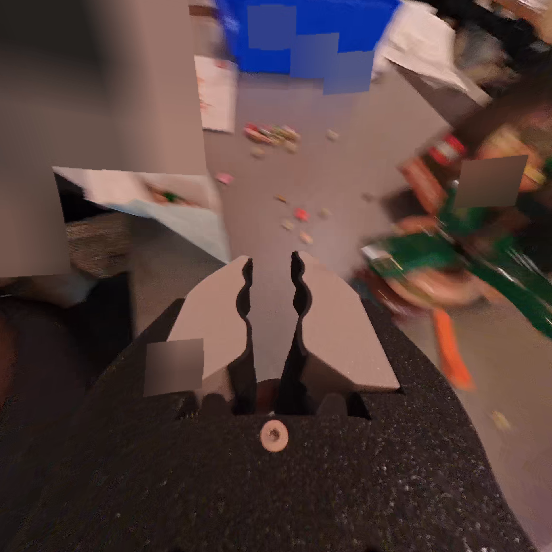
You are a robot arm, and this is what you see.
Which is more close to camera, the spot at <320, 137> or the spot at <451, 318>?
the spot at <451, 318>
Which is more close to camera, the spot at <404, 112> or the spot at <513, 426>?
the spot at <513, 426>
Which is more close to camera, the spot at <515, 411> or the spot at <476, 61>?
the spot at <515, 411>
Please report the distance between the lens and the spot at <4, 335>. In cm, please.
21.3 cm
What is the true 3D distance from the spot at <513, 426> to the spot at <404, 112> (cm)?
50.2 cm
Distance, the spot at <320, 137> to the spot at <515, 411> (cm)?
40.4 cm
